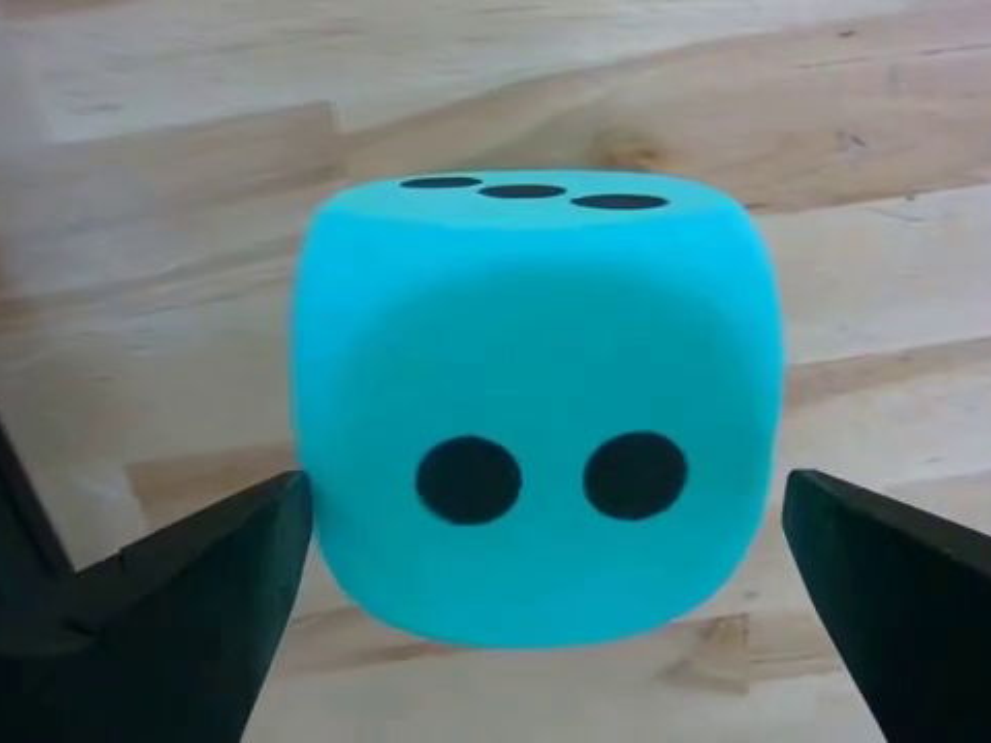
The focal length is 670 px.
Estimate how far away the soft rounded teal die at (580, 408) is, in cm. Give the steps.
True size: about 7.3 cm
Edge pixels: (292, 408), (781, 408)
Size in the image = 781 - 292 = 489 px
Depth = focal length * true size / size in the image = 670 * 7.3 / 489 = 10.0 cm
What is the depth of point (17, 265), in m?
0.166
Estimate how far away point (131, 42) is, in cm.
14.7
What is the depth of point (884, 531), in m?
0.082
